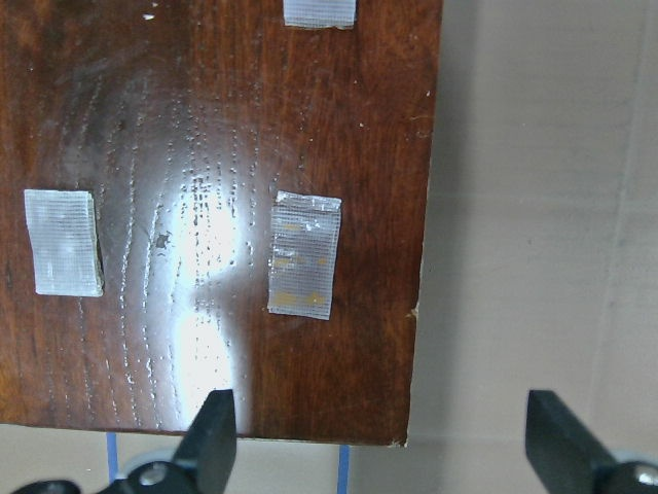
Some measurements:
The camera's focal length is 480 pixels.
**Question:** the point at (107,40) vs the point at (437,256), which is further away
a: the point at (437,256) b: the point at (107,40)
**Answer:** a

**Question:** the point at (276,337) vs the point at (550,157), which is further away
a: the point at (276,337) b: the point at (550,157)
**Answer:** b

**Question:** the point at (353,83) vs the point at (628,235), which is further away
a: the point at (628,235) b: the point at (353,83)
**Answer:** a

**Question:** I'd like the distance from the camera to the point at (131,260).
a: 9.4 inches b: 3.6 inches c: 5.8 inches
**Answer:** a

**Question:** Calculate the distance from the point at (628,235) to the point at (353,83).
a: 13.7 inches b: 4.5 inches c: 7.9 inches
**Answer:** a

